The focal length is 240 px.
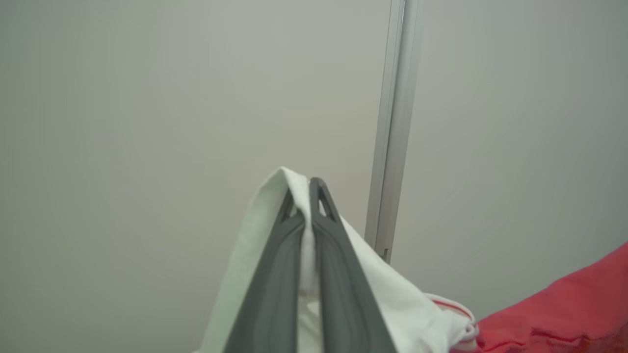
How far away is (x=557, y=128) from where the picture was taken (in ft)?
1.784

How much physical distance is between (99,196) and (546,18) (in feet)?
3.003

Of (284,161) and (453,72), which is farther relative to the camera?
(453,72)

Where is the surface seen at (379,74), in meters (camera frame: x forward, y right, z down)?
(0.439, 0.121, -0.175)

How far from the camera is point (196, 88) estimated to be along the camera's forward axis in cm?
36.9

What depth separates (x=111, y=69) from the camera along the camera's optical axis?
33.8 centimetres

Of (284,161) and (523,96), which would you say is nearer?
(284,161)

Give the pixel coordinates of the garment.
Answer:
(392, 289)

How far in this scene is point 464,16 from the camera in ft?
1.476

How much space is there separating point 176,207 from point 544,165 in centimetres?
79.2

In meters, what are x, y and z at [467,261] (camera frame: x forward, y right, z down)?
(0.536, 0.348, 0.208)

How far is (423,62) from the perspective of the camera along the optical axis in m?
0.454

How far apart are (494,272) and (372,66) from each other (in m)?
0.560

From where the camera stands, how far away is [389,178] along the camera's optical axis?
46.7cm

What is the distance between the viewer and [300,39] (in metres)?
0.399

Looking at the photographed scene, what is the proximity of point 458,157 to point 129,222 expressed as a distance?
2.004ft

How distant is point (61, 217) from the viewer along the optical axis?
0.343m

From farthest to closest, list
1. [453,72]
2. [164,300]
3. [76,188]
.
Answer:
[453,72]
[164,300]
[76,188]
